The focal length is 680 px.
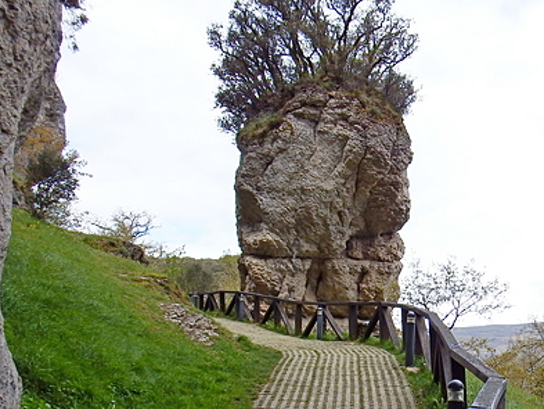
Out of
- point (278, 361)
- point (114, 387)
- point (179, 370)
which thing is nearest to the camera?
point (114, 387)

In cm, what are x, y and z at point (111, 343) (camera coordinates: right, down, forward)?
(-208, 181, 884)

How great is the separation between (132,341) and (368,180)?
16741mm

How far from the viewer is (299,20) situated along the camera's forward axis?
27.3 meters

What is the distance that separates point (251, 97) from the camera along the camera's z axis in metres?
28.4

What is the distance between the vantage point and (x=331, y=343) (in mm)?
15570

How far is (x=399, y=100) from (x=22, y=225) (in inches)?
702

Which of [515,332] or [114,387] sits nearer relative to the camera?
[114,387]

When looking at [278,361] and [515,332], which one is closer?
[278,361]

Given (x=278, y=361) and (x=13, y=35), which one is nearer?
(x=13, y=35)

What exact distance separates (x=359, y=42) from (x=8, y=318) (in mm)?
22464

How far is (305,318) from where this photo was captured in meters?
22.7

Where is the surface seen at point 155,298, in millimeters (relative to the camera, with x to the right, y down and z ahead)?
(-2256, 1844, 13262)

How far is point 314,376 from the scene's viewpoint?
35.0 ft

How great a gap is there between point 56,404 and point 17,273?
348 cm

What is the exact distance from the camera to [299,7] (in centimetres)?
2768

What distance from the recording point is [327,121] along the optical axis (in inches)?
973

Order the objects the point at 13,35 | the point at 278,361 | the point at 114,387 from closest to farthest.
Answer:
the point at 13,35 < the point at 114,387 < the point at 278,361

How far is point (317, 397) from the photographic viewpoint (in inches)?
359

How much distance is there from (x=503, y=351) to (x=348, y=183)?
8072mm

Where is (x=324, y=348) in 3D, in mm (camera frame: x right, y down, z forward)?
(1116, 3044, 14166)

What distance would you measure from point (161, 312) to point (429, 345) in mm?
5020

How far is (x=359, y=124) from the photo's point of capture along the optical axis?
2477cm
